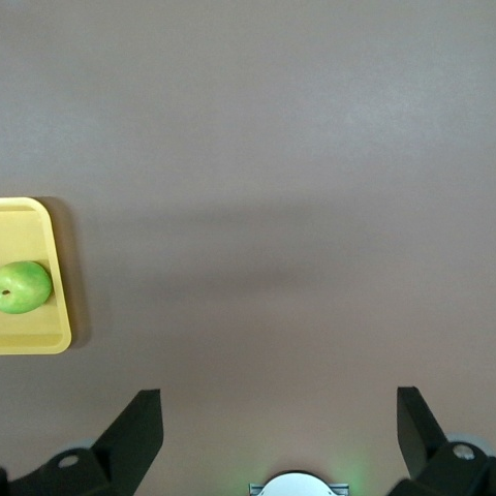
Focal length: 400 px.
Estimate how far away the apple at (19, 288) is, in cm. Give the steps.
Actual span ~ 8.0 cm
Edges: (15, 261), (23, 313)
Span in the image = sqrt((23 - 15)**2 + (313 - 261)**2) = 53 px
Distance from the camera = focal length * actual span / span in the image = 400 * 8.0 / 53 = 60.4 cm
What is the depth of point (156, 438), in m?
0.144
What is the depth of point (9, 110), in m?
0.608
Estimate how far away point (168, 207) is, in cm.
63.2
